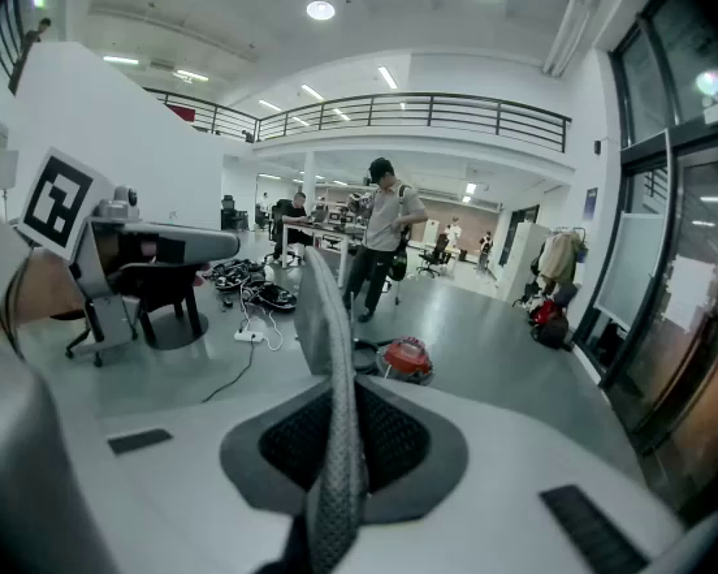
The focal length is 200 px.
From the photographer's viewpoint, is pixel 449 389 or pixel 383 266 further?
pixel 383 266

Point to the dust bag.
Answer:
[323,327]

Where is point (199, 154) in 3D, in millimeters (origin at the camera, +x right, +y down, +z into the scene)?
(-3006, -2508, 2581)

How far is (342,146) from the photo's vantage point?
145.27 inches

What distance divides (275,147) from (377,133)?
3123 mm

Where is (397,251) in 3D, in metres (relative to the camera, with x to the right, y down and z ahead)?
(0.345, -0.312, 1.722)

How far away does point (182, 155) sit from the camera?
2.252 metres

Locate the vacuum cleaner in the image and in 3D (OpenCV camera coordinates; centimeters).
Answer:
[406, 359], at (22.7, 34.7, 89.9)

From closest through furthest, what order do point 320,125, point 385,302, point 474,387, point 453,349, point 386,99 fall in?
point 474,387 < point 453,349 < point 385,302 < point 386,99 < point 320,125

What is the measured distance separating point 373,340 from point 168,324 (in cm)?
179.2

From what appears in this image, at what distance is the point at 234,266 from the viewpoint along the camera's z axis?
2418 millimetres

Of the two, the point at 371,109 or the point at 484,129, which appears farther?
the point at 371,109

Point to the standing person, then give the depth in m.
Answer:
(380, 241), 1.639 m

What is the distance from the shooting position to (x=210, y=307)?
1622 mm

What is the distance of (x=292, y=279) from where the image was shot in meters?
2.672

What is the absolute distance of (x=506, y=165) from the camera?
8.437 ft

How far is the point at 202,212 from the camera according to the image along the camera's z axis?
3087 millimetres

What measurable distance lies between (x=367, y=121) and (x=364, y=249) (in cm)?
375.4

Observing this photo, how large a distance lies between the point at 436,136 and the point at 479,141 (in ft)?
2.457

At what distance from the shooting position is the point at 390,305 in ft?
7.825
